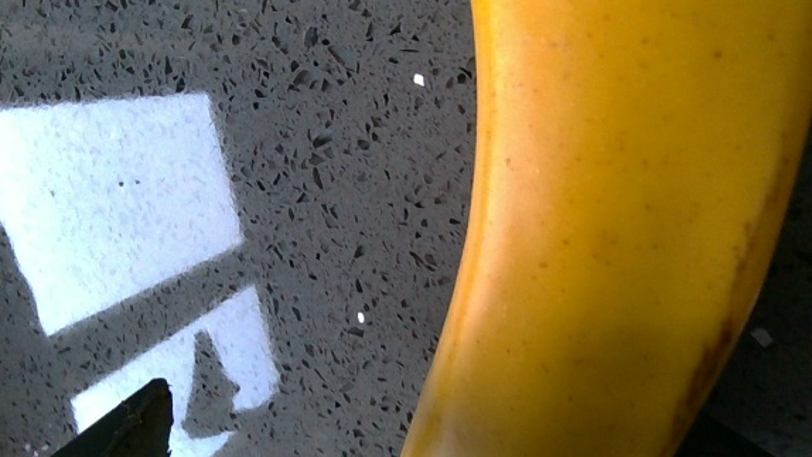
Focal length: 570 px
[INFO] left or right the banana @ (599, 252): right
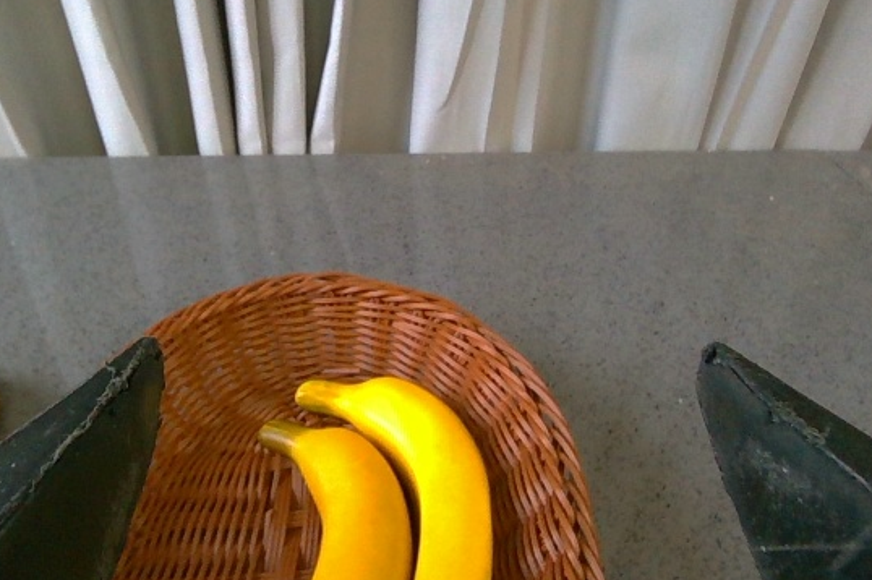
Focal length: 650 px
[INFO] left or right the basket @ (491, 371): right
